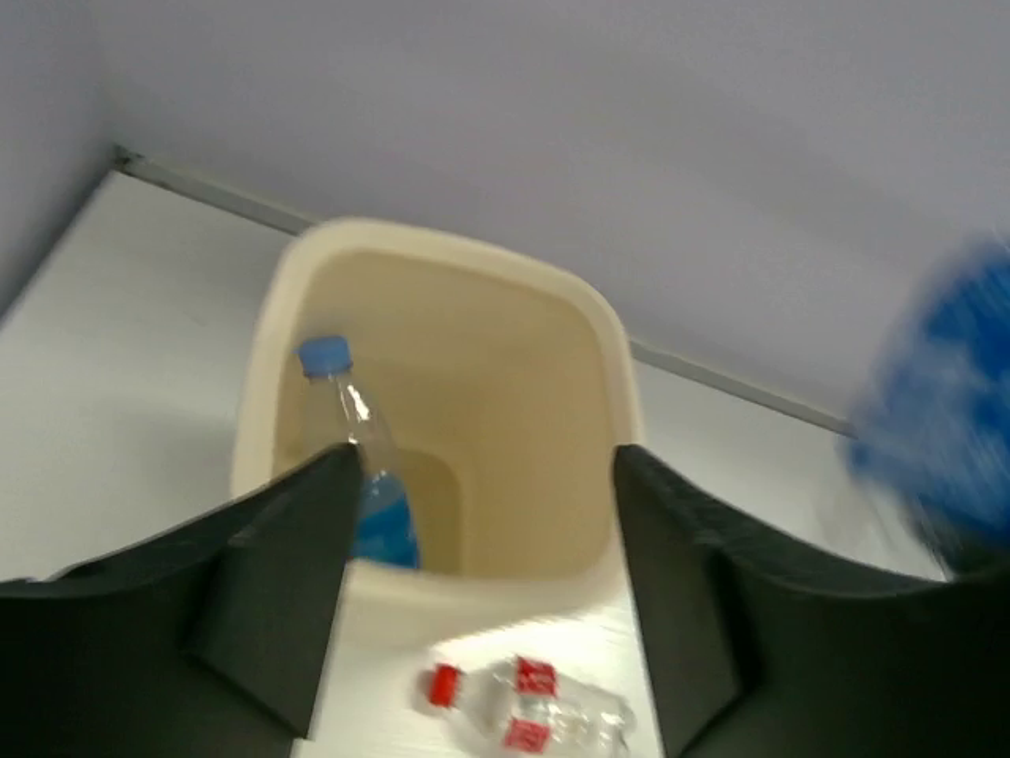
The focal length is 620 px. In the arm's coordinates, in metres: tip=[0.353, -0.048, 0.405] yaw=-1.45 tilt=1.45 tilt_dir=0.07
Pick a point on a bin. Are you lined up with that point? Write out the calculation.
Bin: at (493, 356)
Going straight down, the gripper lands at: (372, 586)
Error right in the picture: about 0.081 m
Error up in the picture: about 0.185 m
Picture right, in the arm's axes = (cos(yaw), sin(yaw)) = (cos(-1.45), sin(-1.45)) = (0.121, -0.993)
Picture up, in the arm's axes = (-sin(yaw), cos(yaw)) = (0.993, 0.121)
Move = error right * picture right + error up * picture up = 0.081 * (0.121, -0.993) + 0.185 * (0.993, 0.121) = (0.194, -0.058) m
New position = tip + move = (0.353, -0.048) + (0.194, -0.058) = (0.547, -0.106) m
Length of the move = sqrt(0.194^2 + (-0.058)^2) = 0.202 m
Lined up (within 0.02 m)? 0.202 >= 0.02, so no
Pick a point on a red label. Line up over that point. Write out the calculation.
Red label: at (534, 678)
Going straight down, the gripper lands at: (372, 586)
Error right in the picture: about 0.169 m
Error up in the picture: about -0.006 m
Picture right, in the arm's axes = (cos(yaw), sin(yaw)) = (cos(-1.45), sin(-1.45)) = (0.121, -0.993)
Picture up, in the arm's axes = (-sin(yaw), cos(yaw)) = (0.993, 0.121)
Move = error right * picture right + error up * picture up = 0.169 * (0.121, -0.993) + (-0.006) * (0.993, 0.121) = (0.014, -0.169) m
New position = tip + move = (0.353, -0.048) + (0.014, -0.169) = (0.367, -0.217) m
Length of the move = sqrt(0.014^2 + (-0.169)^2) = 0.170 m
Already lined up (within 0.02 m)? 0.170 >= 0.02, so no
